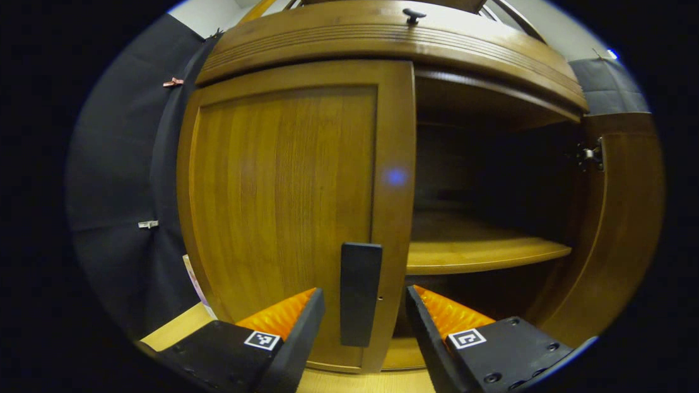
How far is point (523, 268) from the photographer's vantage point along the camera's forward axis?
0.25 metres

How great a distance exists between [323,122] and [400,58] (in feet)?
0.37

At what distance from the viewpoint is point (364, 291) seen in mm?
149

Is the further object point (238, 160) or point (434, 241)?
point (434, 241)

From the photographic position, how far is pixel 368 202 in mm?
172

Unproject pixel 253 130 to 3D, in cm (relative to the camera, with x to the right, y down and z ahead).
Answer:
(-9.9, -7.5, 17.8)

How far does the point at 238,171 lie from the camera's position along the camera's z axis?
7.32 inches

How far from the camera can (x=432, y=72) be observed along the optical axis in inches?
6.33

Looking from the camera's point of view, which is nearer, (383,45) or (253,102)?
(383,45)

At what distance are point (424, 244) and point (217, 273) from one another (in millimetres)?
273

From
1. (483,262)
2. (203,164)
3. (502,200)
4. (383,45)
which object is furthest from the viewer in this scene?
(502,200)

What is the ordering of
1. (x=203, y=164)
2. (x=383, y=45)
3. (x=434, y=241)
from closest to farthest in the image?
(x=383, y=45)
(x=203, y=164)
(x=434, y=241)

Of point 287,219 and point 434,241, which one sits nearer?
point 287,219

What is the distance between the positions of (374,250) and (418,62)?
0.690 feet

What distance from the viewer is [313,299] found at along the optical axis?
12.3 centimetres

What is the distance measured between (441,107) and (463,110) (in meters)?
0.04

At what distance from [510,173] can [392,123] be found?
350 millimetres

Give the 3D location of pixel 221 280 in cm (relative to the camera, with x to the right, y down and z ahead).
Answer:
(-17.6, 12.8, 21.1)

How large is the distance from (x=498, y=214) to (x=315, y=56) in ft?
1.58

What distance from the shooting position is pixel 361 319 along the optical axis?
153mm

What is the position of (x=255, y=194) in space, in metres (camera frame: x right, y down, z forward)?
(-0.094, -0.002, 0.186)

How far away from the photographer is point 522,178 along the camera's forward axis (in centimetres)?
28.3

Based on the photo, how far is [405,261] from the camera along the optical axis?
17.0 centimetres
